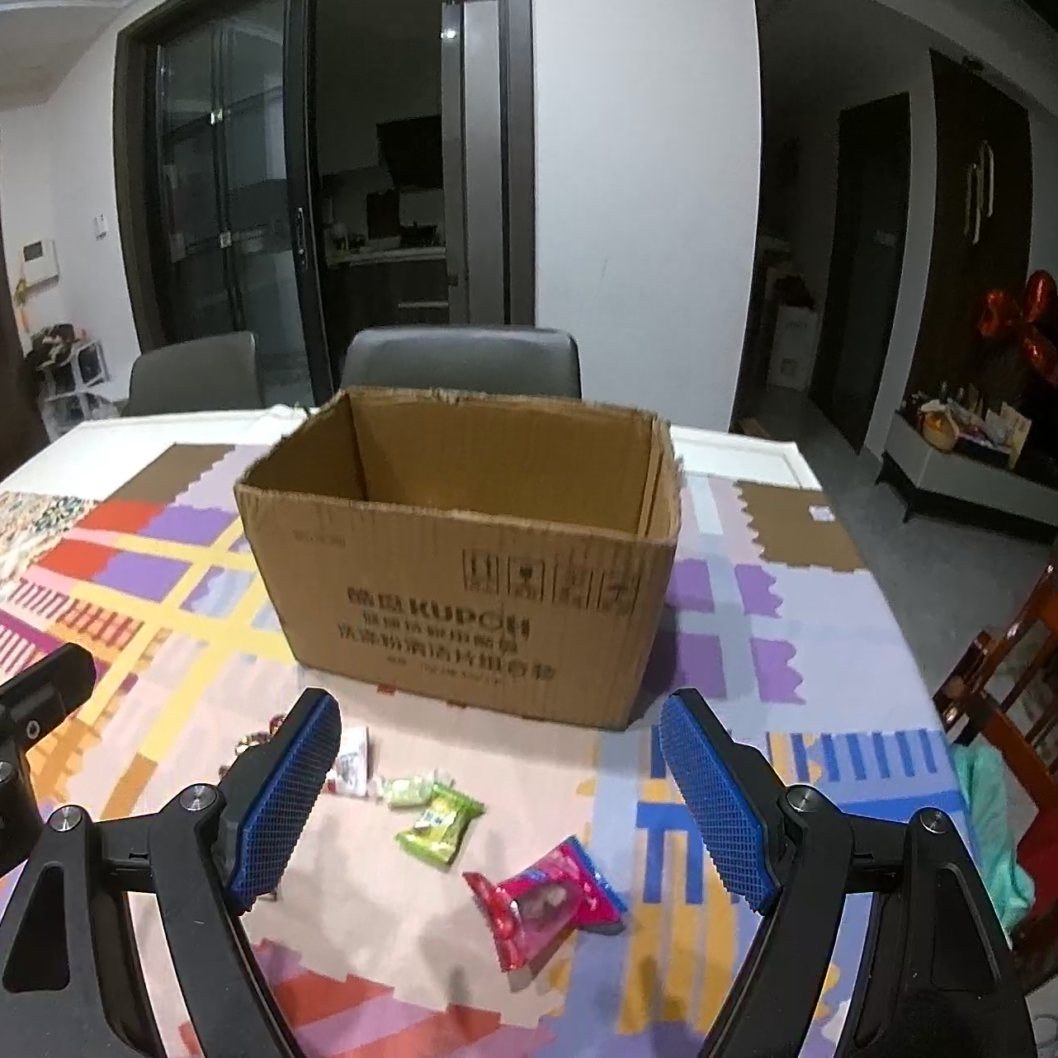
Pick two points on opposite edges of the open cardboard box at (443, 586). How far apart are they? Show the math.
Actual size ≈ 20.7 cm
Opposite edges: (426, 697), (475, 392)
Size in pixels = sqrt((475 - 426)^2 + (697 - 392)^2) = 309 px
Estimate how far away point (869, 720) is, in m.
0.283
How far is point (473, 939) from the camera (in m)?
0.200
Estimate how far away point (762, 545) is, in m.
0.450
